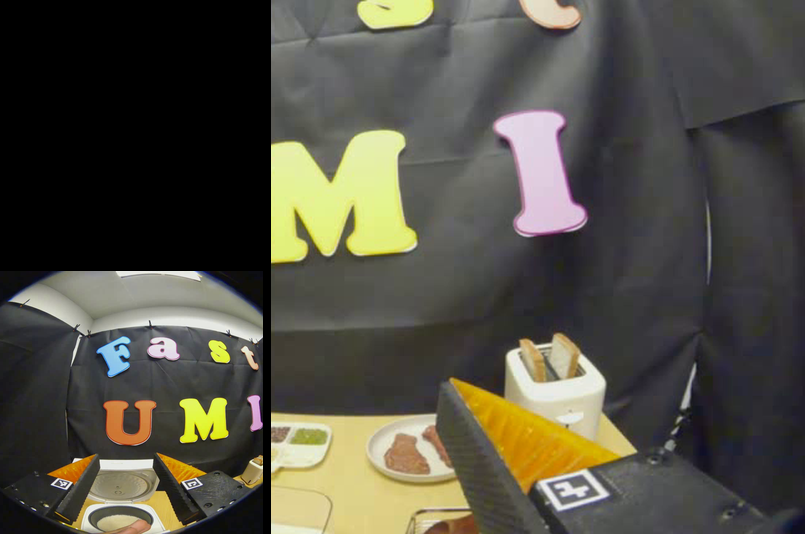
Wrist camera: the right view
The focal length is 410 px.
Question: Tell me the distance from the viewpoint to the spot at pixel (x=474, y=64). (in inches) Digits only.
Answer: 33

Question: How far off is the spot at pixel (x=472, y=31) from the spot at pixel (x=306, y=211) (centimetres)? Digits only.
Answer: 66

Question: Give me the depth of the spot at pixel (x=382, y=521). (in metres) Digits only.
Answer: 0.43

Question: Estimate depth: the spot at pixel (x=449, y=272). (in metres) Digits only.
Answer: 0.84

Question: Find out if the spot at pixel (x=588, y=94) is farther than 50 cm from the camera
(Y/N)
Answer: Y

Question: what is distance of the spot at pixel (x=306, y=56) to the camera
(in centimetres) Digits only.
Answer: 71

